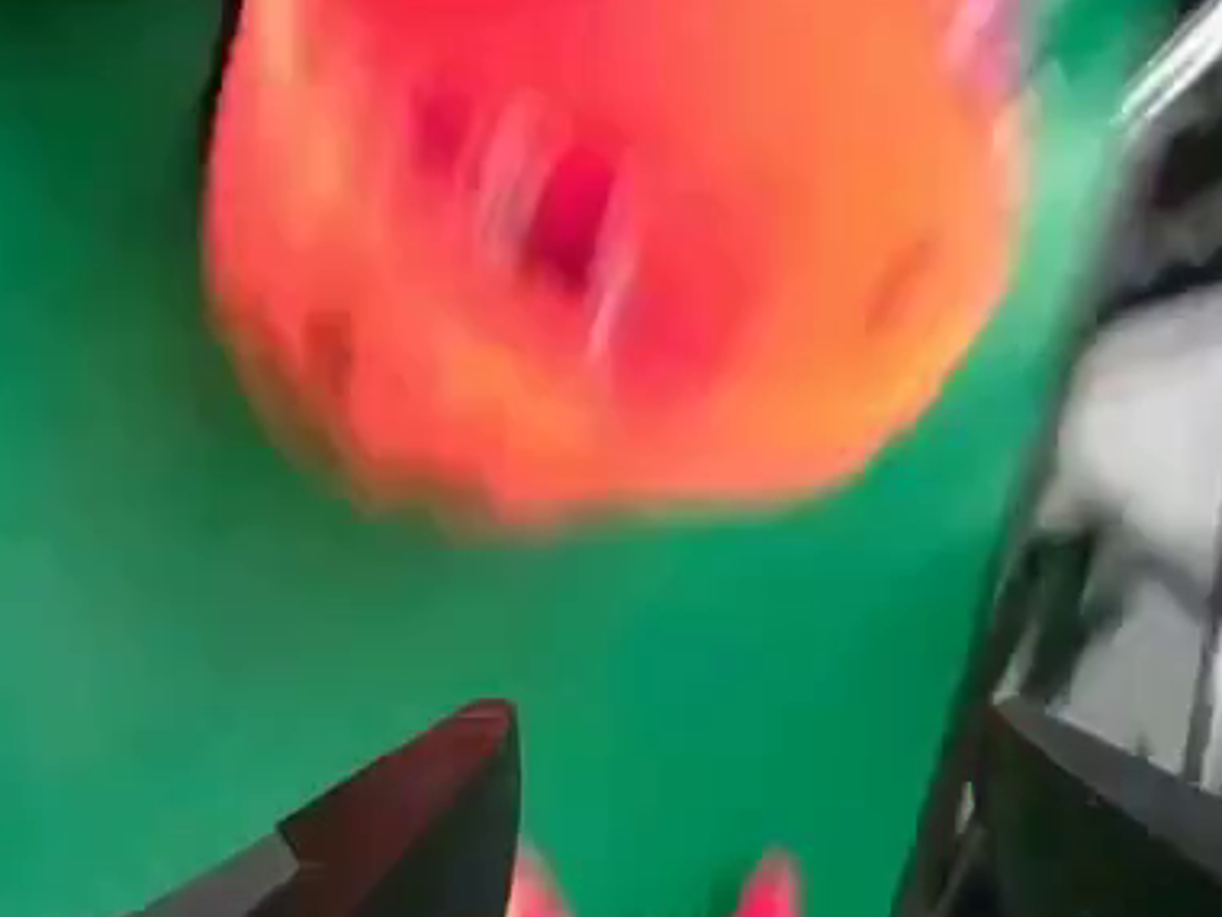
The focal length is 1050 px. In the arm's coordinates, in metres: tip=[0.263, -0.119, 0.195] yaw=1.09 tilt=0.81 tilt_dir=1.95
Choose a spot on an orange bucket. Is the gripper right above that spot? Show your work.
Orange bucket: pixel (599, 242)
Going straight down, the gripper lands at: (269, 794)
Offset right in the image ≈ 0.070 m
Offset up in the image ≈ 0.160 m
Image right, in the arm's axes = (cos(yaw), sin(yaw)) = (cos(1.09), sin(1.09)) = (0.462, 0.887)
Image up, in the arm's axes = (-sin(yaw), cos(yaw)) = (-0.887, 0.462)
Move = offset right * image right + offset up * image up = 0.070 * (0.462, 0.887) + 0.160 * (-0.887, 0.462) = (-0.110, 0.136) m
New position = tip + move = (0.263, -0.119) + (-0.110, 0.136) = (0.153, 0.017) m
Length of the move = sqrt((-0.110)^2 + 0.136^2) = 0.175 m
Lined up (within 0.02 m)? 0.175 >= 0.02, so no
